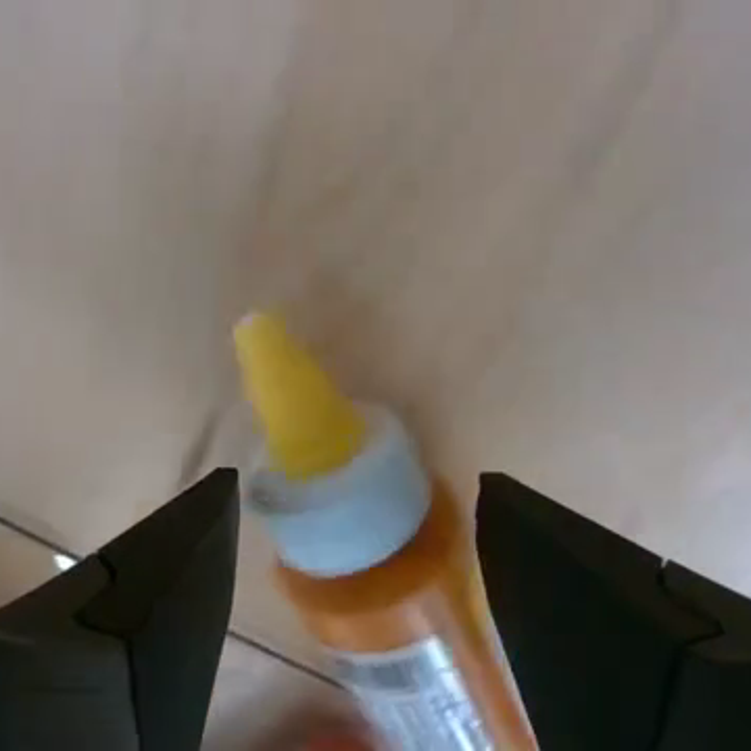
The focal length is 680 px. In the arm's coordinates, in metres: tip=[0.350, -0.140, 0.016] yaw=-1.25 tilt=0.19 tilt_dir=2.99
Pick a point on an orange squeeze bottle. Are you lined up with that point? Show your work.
Orange squeeze bottle: pixel (391, 606)
Going straight down, the gripper lands at: (354, 500)
Offset right in the image ≈ 0.007 m
Offset up in the image ≈ -0.017 m
Image right, in the arm's axes = (cos(yaw), sin(yaw)) = (cos(-1.25), sin(-1.25)) = (0.315, -0.949)
Image up, in the arm's axes = (-sin(yaw), cos(yaw)) = (0.949, 0.315)
Move = offset right × image right + offset up × image up = 0.007 × (0.315, -0.949) + (-0.017) × (0.949, 0.315) = (-0.014, -0.012) m
Goal = tip + move = (0.350, -0.140) + (-0.014, -0.012) = (0.336, -0.152) m
Length of the move = √((-0.014)² + (-0.012)²) = 0.018 m
Lined up (within 0.02 m)? 0.018 < 0.02, so yes
